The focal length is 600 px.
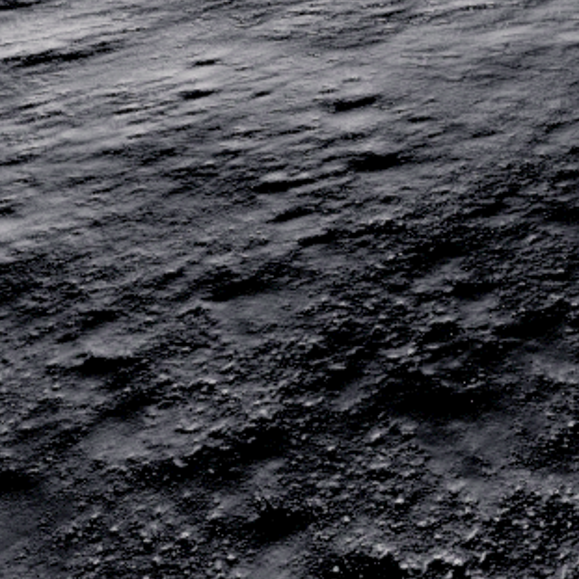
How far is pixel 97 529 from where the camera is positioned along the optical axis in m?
7.90

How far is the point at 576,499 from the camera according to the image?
6.46 metres

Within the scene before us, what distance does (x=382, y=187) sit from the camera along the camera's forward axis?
11.4 meters

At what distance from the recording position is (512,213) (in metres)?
9.76

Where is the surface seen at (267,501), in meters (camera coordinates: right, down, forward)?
(-0.20, 2.43, 7.53)

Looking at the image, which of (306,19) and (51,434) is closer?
(51,434)

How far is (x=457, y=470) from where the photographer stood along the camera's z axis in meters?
7.09

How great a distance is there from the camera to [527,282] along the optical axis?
8637 mm

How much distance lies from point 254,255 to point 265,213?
130 cm

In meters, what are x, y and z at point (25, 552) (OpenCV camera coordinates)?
(-2.99, 2.96, 7.97)

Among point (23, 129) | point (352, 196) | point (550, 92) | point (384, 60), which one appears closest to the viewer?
point (352, 196)

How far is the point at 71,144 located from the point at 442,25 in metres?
11.4

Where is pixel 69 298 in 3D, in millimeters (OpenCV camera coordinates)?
(-3777, 63, 11307)

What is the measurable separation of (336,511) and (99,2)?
113ft

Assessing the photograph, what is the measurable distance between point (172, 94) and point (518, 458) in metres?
15.3

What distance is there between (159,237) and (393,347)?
18.8ft

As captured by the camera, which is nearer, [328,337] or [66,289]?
[328,337]

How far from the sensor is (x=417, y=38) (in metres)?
16.7

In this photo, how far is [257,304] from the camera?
9971 millimetres

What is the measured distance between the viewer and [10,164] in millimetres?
16879

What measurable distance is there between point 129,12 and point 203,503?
29.1m

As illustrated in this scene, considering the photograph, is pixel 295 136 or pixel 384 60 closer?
pixel 295 136

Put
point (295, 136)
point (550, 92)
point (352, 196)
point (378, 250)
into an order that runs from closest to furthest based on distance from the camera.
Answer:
point (378, 250), point (352, 196), point (550, 92), point (295, 136)
